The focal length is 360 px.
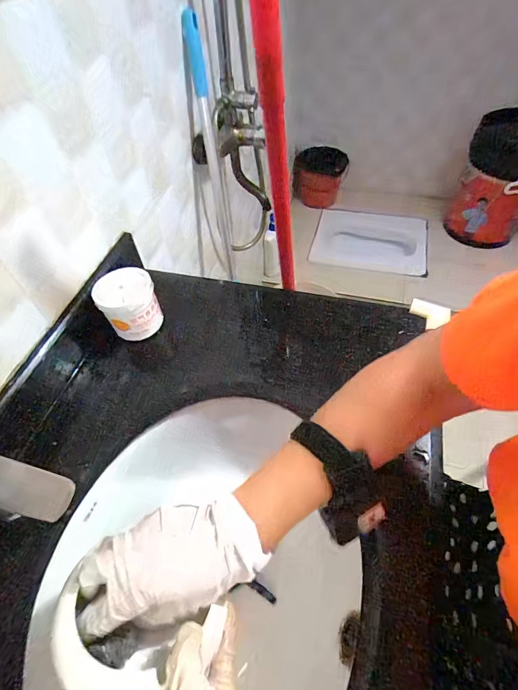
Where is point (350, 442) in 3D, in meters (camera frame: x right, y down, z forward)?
(0.071, 0.077, 0.285)

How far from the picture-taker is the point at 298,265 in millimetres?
1577

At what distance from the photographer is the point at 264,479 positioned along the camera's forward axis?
0.987 ft

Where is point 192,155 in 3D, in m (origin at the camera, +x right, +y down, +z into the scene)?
(-0.138, -0.393, 0.756)

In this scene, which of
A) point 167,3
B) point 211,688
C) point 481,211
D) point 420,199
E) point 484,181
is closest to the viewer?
point 211,688

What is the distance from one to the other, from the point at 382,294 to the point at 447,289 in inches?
10.85

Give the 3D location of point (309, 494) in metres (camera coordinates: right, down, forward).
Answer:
(0.039, 0.116, 0.284)

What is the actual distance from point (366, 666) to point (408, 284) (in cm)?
148.1

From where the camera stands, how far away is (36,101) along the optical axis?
1.331 ft

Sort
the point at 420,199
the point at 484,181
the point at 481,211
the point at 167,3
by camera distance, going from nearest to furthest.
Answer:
the point at 167,3, the point at 484,181, the point at 481,211, the point at 420,199

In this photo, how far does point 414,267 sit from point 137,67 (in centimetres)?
141.9

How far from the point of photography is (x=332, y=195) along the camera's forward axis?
178.8 centimetres

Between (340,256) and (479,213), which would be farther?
(340,256)

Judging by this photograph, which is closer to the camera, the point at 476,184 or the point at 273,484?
the point at 273,484

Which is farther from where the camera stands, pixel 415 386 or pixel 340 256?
pixel 340 256

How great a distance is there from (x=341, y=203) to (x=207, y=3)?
1.406m

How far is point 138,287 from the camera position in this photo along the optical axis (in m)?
0.508

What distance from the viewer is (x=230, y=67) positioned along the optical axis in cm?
70.1

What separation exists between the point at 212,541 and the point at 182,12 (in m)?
0.796

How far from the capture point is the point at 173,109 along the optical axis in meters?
0.664

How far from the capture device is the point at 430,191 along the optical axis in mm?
1767

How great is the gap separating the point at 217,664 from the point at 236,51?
0.869m

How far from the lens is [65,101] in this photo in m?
0.440
